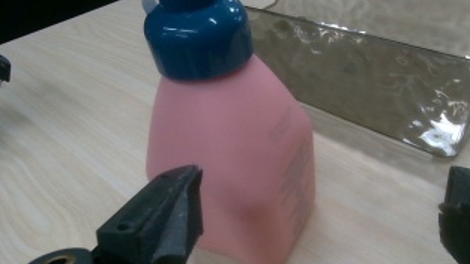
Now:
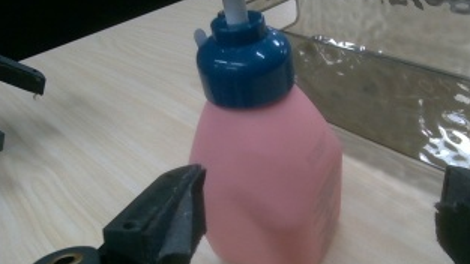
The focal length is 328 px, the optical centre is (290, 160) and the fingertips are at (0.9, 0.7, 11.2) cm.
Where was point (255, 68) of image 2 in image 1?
[207, 35]
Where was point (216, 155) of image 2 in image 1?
[174, 131]
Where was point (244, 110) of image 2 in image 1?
[198, 82]
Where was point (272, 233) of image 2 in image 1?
[237, 214]
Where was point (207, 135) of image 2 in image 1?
[163, 112]
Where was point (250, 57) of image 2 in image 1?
[201, 23]
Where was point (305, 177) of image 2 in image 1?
[269, 154]
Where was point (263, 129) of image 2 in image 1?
[221, 103]
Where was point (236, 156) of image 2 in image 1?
[194, 132]
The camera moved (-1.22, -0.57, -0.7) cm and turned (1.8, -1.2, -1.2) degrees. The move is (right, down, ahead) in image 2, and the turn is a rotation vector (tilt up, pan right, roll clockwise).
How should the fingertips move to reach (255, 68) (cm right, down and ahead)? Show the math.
In image 1: (207, 35)
Lens distortion: small
With the camera's turn undone = (207, 35) rotated by (-1.8, 1.2, 1.2) degrees = (218, 46)
Disparity in x = 218 - 255 = -37 px
Pixels from centre = 218 - 290 = -72 px
Depth = (focal length * move right - pixels from centre * move ahead) / disparity = (328 * (-1.22) - (-72) * (-0.7)) / (-37) = (-400.16 - 50.4) / (-37) = -450.56 / (-37) = 12.2 cm
Right of the camera = (x - centre x) * depth / focal length = (255 - 290) * 12.2 / 328 = -1.3 cm
Down from the camera = (y - centre y) * depth / focal length = (68 - 160) * 12.2 / 328 = -3.4 cm
From the fingertips = (right, down, depth) - fingertips = (-1.3, -3.4, 12.2) - (0.9, 0.7, 11.2) = (-2.2, -4.1, 1.0) cm
Between the fingers? no
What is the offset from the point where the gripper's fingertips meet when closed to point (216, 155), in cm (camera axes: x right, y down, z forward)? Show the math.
In image 1: (174, 131)
Lens distortion: small
With the camera's turn undone = (174, 131) rotated by (-1.8, 1.2, 1.2) degrees = (182, 139)
Disparity in x = 182 - 216 = -34 px
Pixels from centre = 182 - 290 = -108 px
Depth = (focal length * move right - pixels from centre * move ahead) / disparity = (328 * (-1.22) - (-108) * (-0.7)) / (-34) = (-400.16 - 75.6) / (-34) = -475.76 / (-34) = 14.0 cm
Right of the camera = (x - centre x) * depth / focal length = (216 - 290) * 14.0 / 328 = -3.2 cm
Down from the camera = (y - centre y) * depth / focal length = (155 - 160) * 14.0 / 328 = -0.2 cm
From the fingertips = (right, down, depth) - fingertips = (-3.2, -0.2, 14.0) - (0.9, 0.7, 11.2) = (-4.1, -0.9, 2.8) cm
Between the fingers? no
